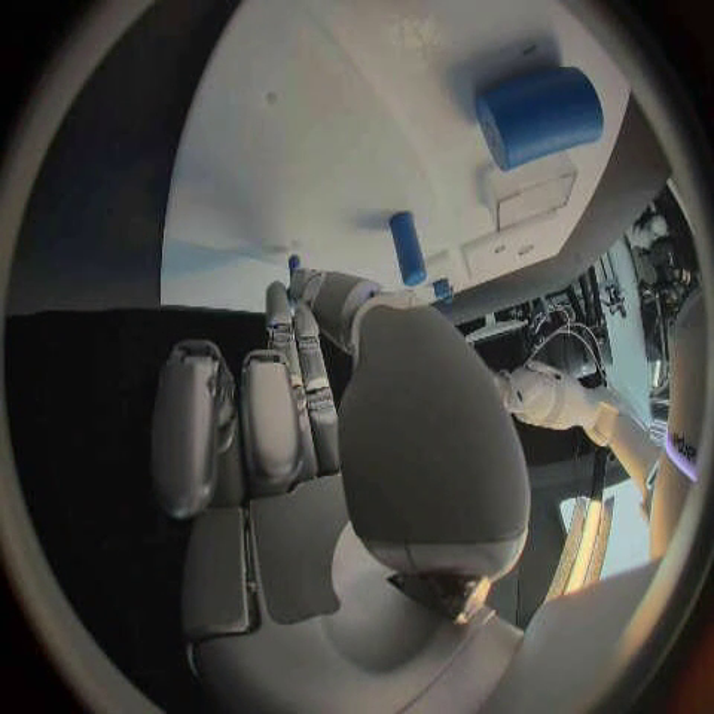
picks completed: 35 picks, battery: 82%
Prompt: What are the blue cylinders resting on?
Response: A white tabletop

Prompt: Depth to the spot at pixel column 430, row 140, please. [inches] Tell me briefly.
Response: Around 3.0 inches.

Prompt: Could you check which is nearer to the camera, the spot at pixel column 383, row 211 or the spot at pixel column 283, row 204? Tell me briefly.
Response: Looks like the spot at pixel column 283, row 204.

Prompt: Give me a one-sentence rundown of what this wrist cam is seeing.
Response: A grey and white robot hand is reaching over a white surface with several blue pieces on it, while a robot arm and some cables show off to the right.

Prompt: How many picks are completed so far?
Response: 35 picks

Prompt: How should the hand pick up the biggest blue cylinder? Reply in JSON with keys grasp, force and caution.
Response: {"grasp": "wrap fingers and thumb around the curved side", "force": "gentle, increase only if it slips", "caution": "it may roll, and avoid bumping the pale block beside it"}

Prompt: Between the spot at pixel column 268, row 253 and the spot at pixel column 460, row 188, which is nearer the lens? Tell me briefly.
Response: The closer one is the spot at pixel column 460, row 188.

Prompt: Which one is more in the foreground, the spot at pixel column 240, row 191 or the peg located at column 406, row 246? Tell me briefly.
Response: Closer: the spot at pixel column 240, row 191

